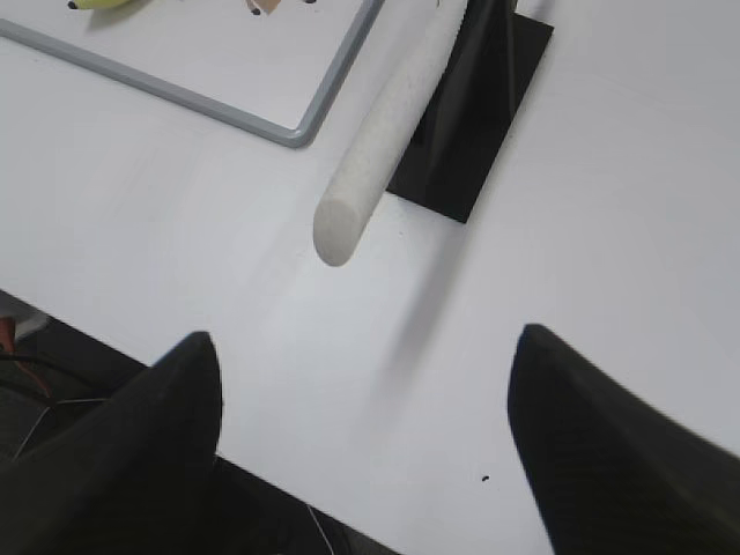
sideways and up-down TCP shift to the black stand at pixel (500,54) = Right: 7.8 centimeters / up: 4.4 centimeters.
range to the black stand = 31.4 centimeters.
